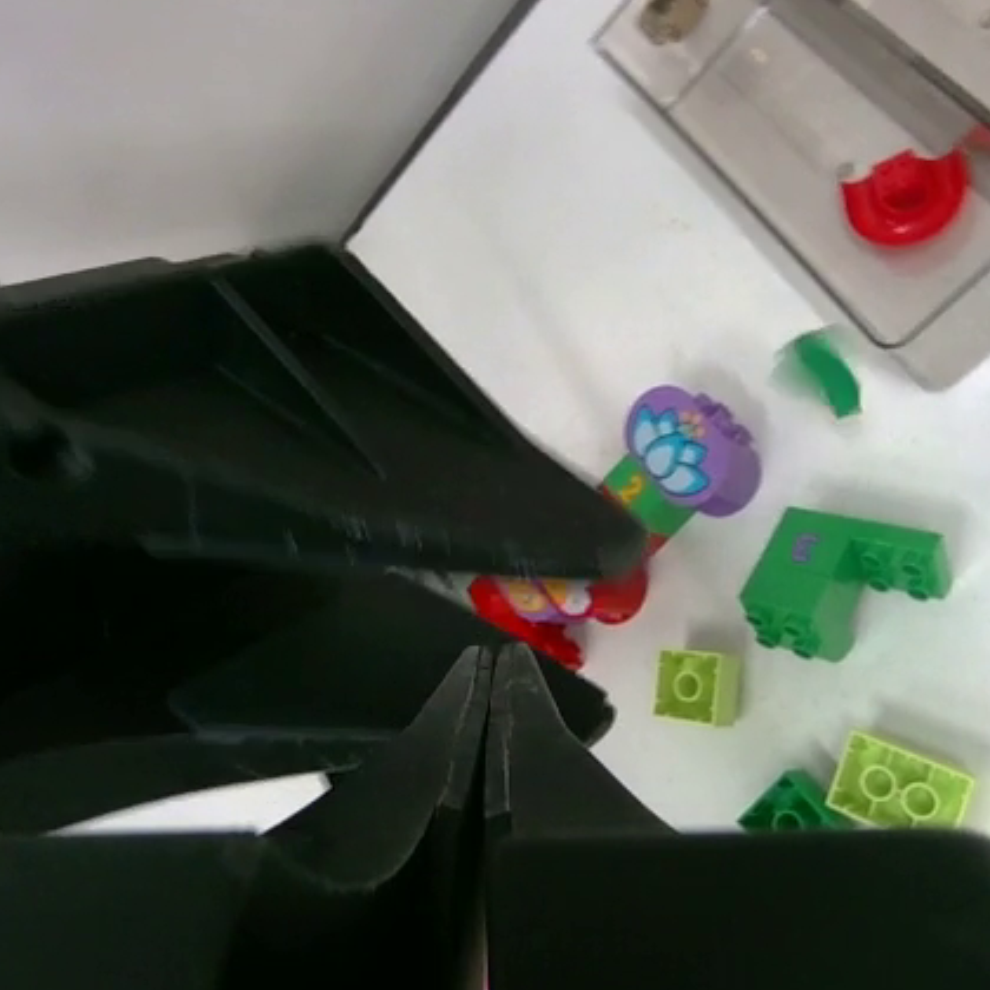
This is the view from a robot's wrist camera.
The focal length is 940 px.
Measure the width of the small green brick at (698, 680) from the image. Roughly is fine. approximately 35 millimeters
From this vantage point, how far off is the small green brick at (698, 680)? Roughly is fine. approximately 402 millimeters
